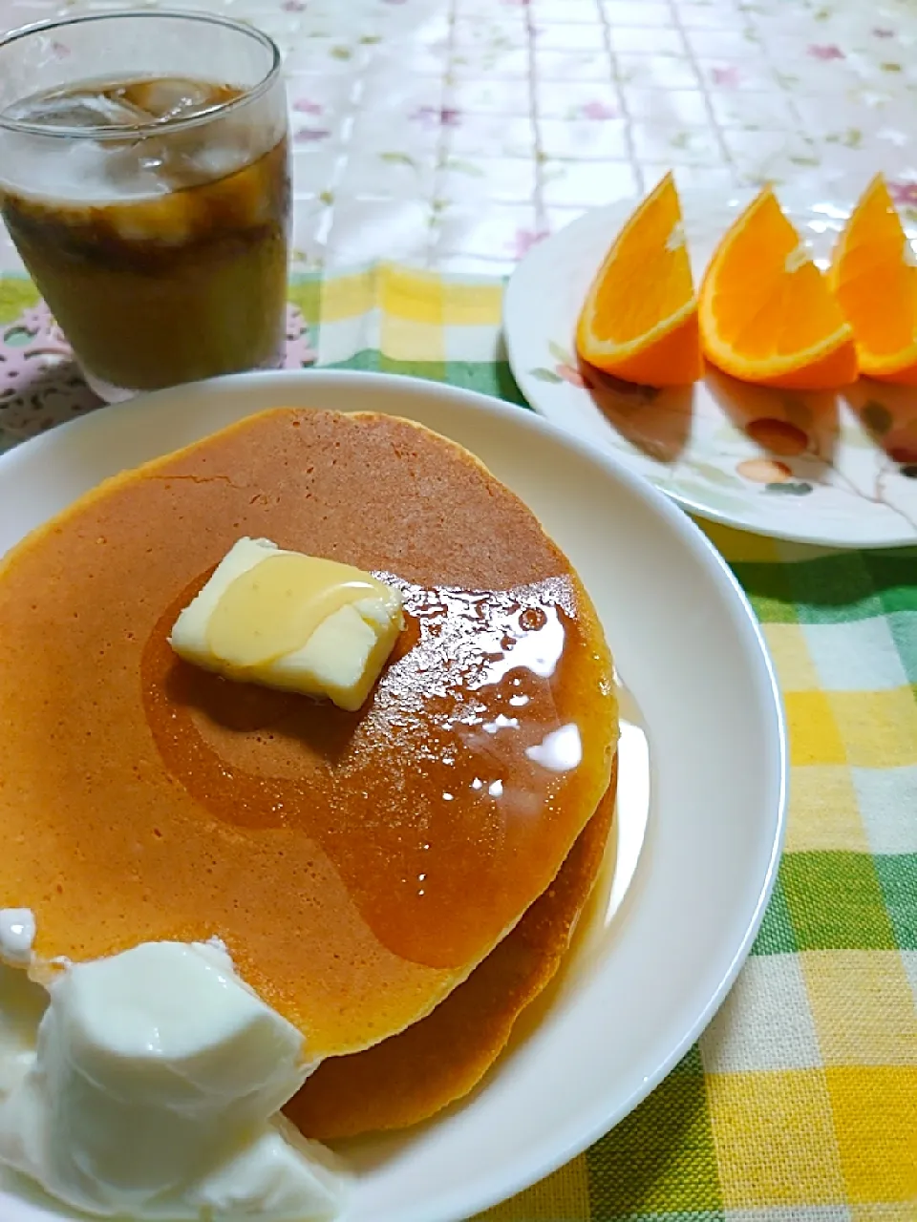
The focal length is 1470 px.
Estimate the distance from the camera to the orange wedge at (x=645, y=301). Answer in millimeters. Reply in plain English.
440 mm from the camera.
If you stretched a string from the pat of butter at (x=291, y=622) straight to the golden pancake at (x=457, y=1020), how long would it be (millimeters)? Reply in plain English.
Around 85 mm, point to point.
How far apart, point to point, are the ice cube at (x=171, y=96) and the orange wedge at (x=645, y=301) (millimeters)? Reply in plain English.
Best guess: 147 mm.
How much more depth does the ice cube at (x=171, y=96) have than the pat of butter at (x=291, y=622) (millimeters)? Reply in plain English.
Around 97 mm, I think.
For this image, determine the depth of the golden pancake at (x=457, y=1020). Answer in millimeters. Reply in plain English.
About 283 mm from the camera.
How far from the camera would you say the spot at pixel (x=902, y=143) is (millimeters)? Reply in plain English.
It's 585 mm away.
